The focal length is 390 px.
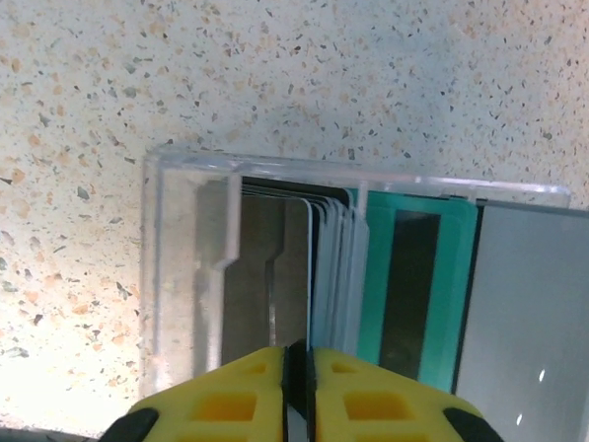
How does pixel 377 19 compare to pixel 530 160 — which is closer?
pixel 377 19

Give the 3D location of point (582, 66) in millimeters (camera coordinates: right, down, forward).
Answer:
(153, -82, 205)

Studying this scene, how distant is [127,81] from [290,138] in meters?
0.058

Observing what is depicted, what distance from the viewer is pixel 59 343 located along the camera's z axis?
12.4cm

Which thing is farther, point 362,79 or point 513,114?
point 513,114

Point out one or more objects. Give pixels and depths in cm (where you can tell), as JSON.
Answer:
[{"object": "credit cards", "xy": [408, 279], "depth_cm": 11.1}, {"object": "clear plastic case", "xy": [183, 270]}]

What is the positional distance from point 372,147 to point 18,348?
0.474 feet

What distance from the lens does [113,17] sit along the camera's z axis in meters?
0.116

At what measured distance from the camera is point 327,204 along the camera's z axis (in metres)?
0.096

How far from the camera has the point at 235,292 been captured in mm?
111

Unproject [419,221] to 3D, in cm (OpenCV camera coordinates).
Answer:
(3.6, 0.0, 11.0)

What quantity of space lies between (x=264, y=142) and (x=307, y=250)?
6.3 cm

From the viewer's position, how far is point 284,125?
0.470 feet

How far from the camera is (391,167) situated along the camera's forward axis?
166 mm

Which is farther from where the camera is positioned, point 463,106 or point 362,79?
point 463,106

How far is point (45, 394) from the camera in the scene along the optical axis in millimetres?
125

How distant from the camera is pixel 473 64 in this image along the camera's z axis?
17.5 centimetres

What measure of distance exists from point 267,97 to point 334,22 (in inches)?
1.55
